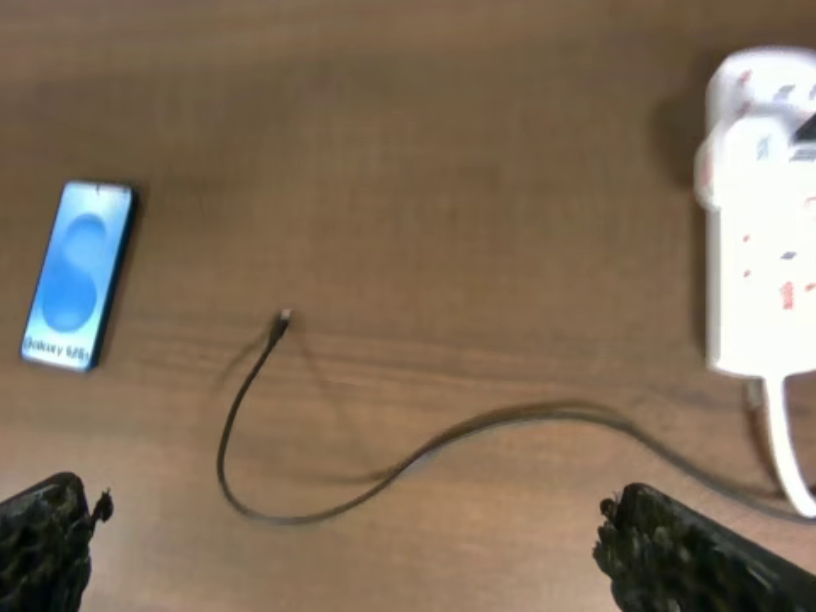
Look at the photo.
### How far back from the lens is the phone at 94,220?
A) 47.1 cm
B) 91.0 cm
A

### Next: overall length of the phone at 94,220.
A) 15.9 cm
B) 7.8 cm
A

